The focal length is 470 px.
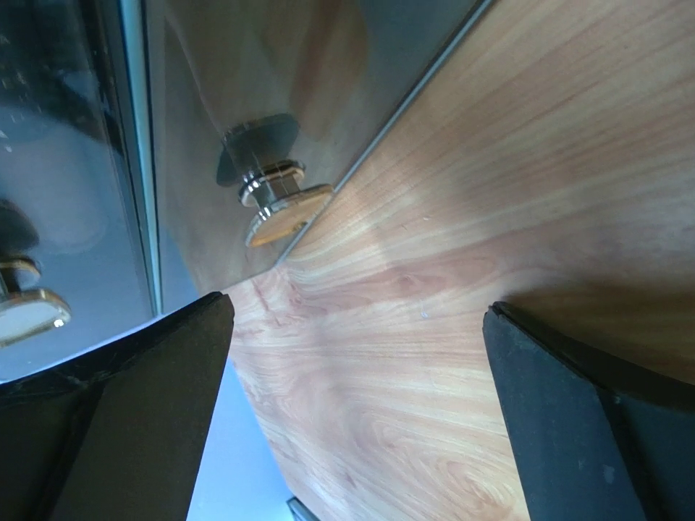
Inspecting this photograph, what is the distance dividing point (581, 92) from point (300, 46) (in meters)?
0.06

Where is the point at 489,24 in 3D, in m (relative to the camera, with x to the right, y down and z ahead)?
(0.035, -0.058, 0.113)

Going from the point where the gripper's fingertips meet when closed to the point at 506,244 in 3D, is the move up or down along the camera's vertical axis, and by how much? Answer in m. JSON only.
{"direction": "up", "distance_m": 0.021}

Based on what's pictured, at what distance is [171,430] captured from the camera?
0.11 meters

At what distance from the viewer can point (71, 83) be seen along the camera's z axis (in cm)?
7.8

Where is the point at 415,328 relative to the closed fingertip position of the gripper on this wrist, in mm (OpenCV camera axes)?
(25, 12, 49)

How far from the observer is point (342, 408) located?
1.065 ft

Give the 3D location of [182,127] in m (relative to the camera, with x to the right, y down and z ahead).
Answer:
(-0.036, -0.029, 0.102)

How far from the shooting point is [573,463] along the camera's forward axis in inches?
3.48

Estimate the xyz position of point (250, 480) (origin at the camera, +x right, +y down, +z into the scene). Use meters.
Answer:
(-0.145, 0.329, 0.698)

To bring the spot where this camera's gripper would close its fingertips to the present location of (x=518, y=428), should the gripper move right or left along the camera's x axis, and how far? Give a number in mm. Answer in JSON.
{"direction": "right", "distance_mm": 40}

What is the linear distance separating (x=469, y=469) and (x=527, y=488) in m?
0.10

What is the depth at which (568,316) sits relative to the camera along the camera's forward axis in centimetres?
12.6

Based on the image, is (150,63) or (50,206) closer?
(150,63)

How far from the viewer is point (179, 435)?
0.367 ft

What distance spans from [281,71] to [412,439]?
205 millimetres

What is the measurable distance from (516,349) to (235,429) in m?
0.65

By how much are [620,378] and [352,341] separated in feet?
0.62

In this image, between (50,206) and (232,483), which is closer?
(50,206)

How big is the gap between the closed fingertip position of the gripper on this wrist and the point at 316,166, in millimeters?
52

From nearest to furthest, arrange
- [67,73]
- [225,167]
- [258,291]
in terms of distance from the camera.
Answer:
[67,73], [225,167], [258,291]

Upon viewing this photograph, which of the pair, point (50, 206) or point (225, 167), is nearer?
point (50, 206)

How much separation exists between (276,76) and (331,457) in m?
0.37

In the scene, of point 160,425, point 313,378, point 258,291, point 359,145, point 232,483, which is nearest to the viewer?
point 160,425

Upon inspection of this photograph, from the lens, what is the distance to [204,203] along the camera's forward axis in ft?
0.48

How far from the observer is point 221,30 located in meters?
0.08

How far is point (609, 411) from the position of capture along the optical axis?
75 millimetres
